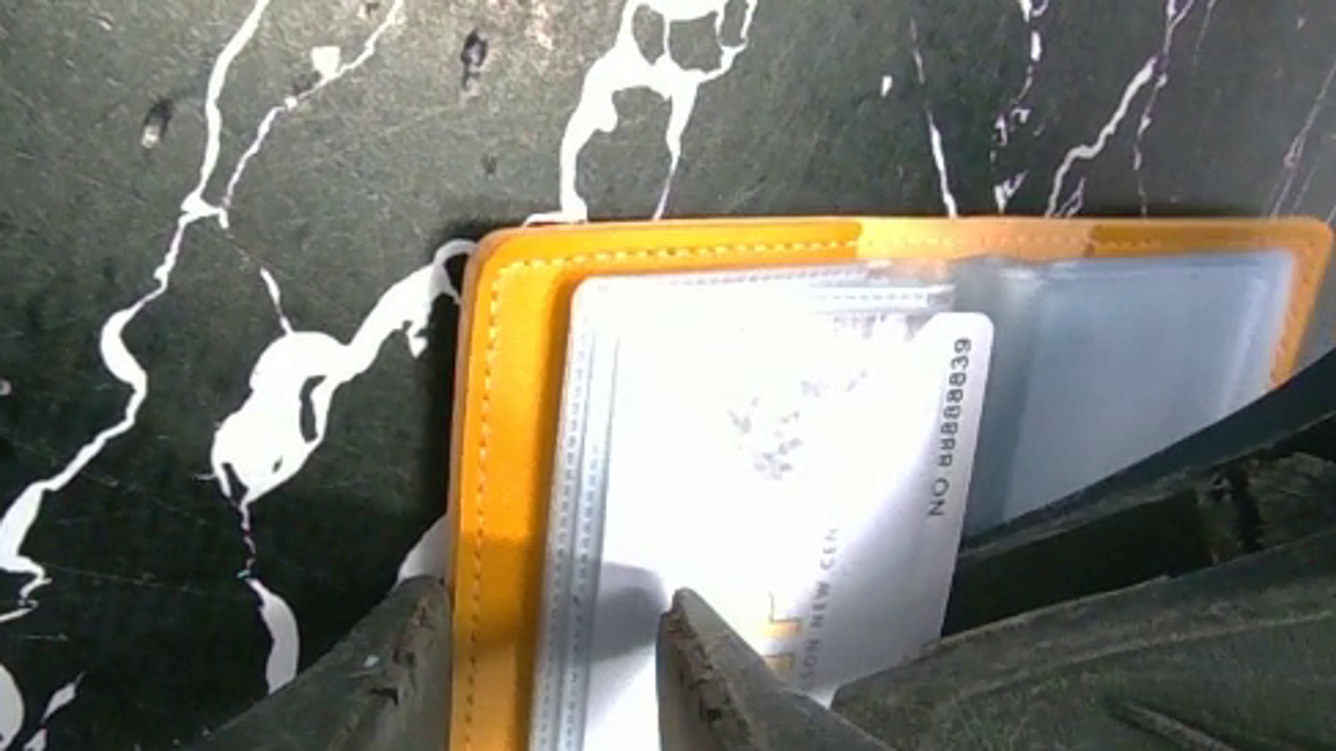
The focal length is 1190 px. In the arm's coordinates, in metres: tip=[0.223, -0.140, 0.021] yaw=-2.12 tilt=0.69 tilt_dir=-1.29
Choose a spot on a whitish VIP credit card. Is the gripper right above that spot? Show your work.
Whitish VIP credit card: at (772, 387)
Spot straight below the gripper: (549, 607)
Gap right in the image: about 0.030 m
Gap up in the image: about 0.025 m
Image right, in the arm's axes = (cos(yaw), sin(yaw)) = (cos(-2.12), sin(-2.12)) = (-0.522, -0.853)
Image up, in the arm's axes = (-sin(yaw), cos(yaw)) = (0.853, -0.522)
Move = gap right * image right + gap up * image up = 0.030 * (-0.522, -0.853) + 0.025 * (0.853, -0.522) = (0.006, -0.039) m
Goal = tip + move = (0.223, -0.140) + (0.006, -0.039) = (0.229, -0.179) m
Distance to move = sqrt(0.006^2 + (-0.039)^2) = 0.039 m
Lined up (within 0.02 m)? 0.039 >= 0.02, so no
